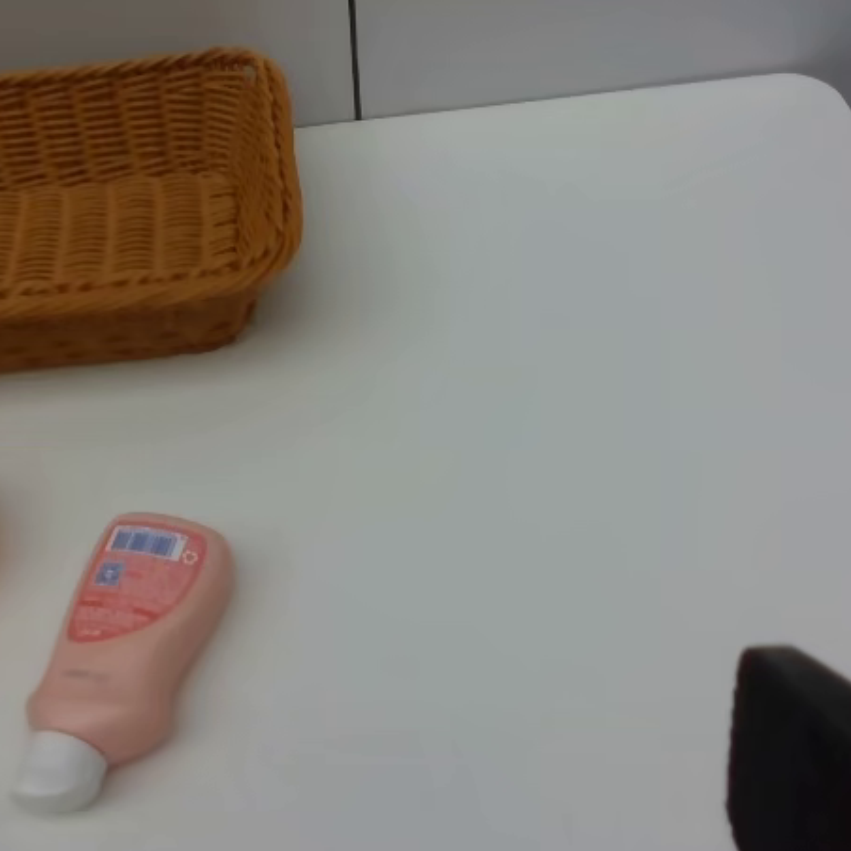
Operator: Determine if the end effector, advanced 9 cm along its pointing direction, would still be short of the tube.
Robot: Yep
Operator: Tell me whether the tube sits left of the fingers.
Robot: Yep
